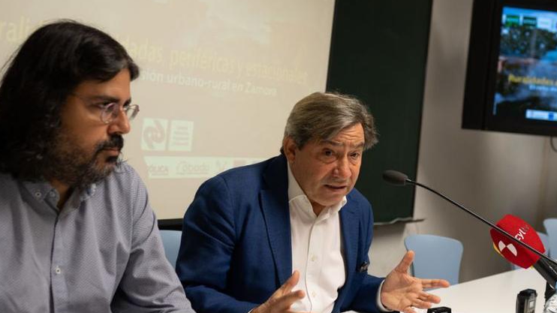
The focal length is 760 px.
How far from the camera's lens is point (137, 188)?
171 cm

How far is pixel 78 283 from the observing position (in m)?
1.53

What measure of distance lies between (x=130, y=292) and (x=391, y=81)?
133 inches

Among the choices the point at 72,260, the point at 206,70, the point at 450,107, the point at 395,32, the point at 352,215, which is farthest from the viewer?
the point at 450,107

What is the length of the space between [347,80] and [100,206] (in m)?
2.95

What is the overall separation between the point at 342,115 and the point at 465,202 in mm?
4004

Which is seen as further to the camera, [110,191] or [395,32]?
[395,32]

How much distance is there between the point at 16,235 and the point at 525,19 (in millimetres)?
4465

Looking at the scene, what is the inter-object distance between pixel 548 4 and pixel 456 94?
0.93 m

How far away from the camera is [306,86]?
395 cm

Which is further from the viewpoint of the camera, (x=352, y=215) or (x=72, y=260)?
(x=352, y=215)

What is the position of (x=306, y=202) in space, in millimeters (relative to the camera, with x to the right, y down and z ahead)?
(84, 137, 2257)

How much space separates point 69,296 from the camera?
1519mm

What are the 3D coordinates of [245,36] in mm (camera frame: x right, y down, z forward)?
(-152, -559, 3516)

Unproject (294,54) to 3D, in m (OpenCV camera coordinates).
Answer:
(0.08, -0.52, 3.83)

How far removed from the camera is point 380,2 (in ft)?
15.0

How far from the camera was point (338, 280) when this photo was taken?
7.62 ft

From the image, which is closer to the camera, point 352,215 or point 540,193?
point 352,215

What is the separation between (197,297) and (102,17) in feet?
4.29

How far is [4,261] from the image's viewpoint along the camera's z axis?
55.7 inches

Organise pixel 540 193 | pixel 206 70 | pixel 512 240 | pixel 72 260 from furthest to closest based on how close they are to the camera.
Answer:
pixel 540 193
pixel 206 70
pixel 512 240
pixel 72 260

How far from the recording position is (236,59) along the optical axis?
3486mm

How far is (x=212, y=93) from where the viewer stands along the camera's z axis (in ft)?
11.1
